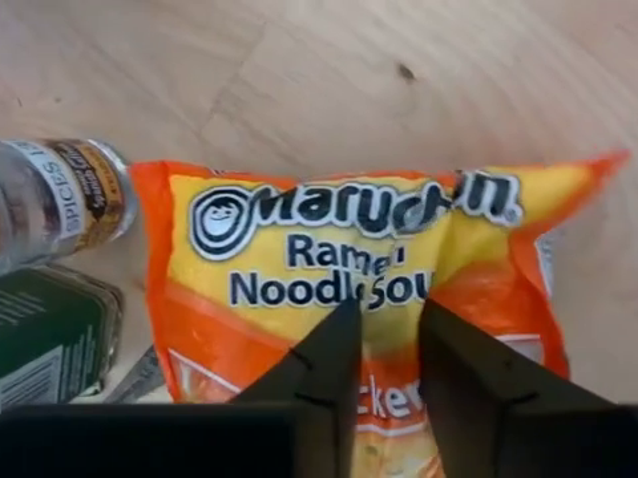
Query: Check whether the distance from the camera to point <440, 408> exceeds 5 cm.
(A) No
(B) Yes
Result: B
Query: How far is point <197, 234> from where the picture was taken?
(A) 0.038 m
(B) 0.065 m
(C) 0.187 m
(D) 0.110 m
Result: D
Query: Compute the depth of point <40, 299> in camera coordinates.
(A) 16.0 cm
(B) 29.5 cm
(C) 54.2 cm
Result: A
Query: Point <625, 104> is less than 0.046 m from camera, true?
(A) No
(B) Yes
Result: A
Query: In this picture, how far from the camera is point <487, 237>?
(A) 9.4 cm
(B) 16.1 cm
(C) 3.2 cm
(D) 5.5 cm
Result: A
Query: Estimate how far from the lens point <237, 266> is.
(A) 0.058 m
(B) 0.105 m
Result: B
